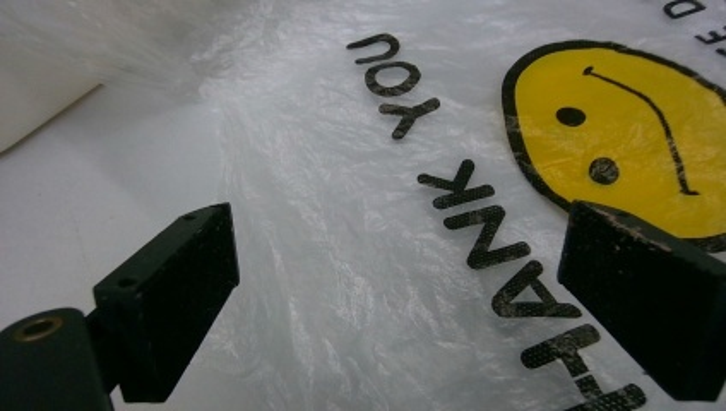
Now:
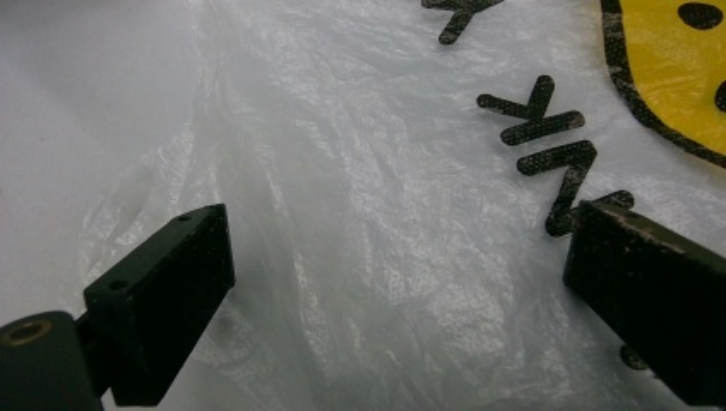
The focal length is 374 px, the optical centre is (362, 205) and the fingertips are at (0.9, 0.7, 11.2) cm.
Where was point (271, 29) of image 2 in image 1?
[271, 132]
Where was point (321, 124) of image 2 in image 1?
[307, 201]
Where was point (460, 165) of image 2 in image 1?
[403, 224]
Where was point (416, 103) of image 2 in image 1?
[374, 182]
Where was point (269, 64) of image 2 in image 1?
[270, 158]
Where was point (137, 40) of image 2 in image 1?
[177, 142]
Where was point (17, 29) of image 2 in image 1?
[92, 136]
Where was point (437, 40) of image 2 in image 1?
[390, 136]
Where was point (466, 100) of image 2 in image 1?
[410, 178]
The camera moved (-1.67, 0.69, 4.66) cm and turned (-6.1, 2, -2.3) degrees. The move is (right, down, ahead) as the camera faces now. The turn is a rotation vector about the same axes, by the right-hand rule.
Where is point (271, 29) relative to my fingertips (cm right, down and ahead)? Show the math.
Match in image 1: (271, 132)
Lens distortion: small
With the camera's turn undone = (271, 132) rotated by (6.1, -2, 2.3) degrees = (258, 85)
Shift in y = 85 - 29 = 56 px
Pixels from centre = 85 - 205 = -120 px
Depth = (focal length · move down - pixels from centre · move ahead) / shift = (374 · 0.69 - (-120) · 4.66) / 56 = (258.06 - (-559.2)) / 56 = 817.26 / 56 = 14.6 cm
Right of the camera = (x - centre x) · depth / focal length = (271 - 362) · 14.6 / 374 = -3.6 cm
Down from the camera = (y - centre y) · depth / focal length = (29 - 205) · 14.6 / 374 = -6.9 cm
Offset = (right, down, depth) - fingertips = (-3.6, -6.9, 14.6) - (0.9, 0.7, 11.2) = (-4.5, -7.6, 3.4) cm
Between the fingers? no
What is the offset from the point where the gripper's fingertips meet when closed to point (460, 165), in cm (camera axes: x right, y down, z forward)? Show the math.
Match in image 1: (403, 224)
Lens distortion: small
With the camera's turn undone = (403, 224) rotated by (6.1, -2, 2.3) degrees = (390, 186)
Shift in x = 390 - 460 = -70 px
Pixels from centre = 390 - 362 = 28 px
Depth = (focal length · move right - pixels from centre · move ahead) / shift = (374 · (-1.67) - 28 · 4.66) / (-70) = (-624.58 - 130.48) / (-70) = -755.06 / (-70) = 10.8 cm
Right of the camera = (x - centre x) · depth / focal length = (460 - 362) · 10.8 / 374 = 2.8 cm
Down from the camera = (y - centre y) · depth / focal length = (165 - 205) · 10.8 / 374 = -1.2 cm
Offset = (right, down, depth) - fingertips = (2.8, -1.2, 10.8) - (0.9, 0.7, 11.2) = (1.9, -1.9, -0.4) cm
Between the fingers? no
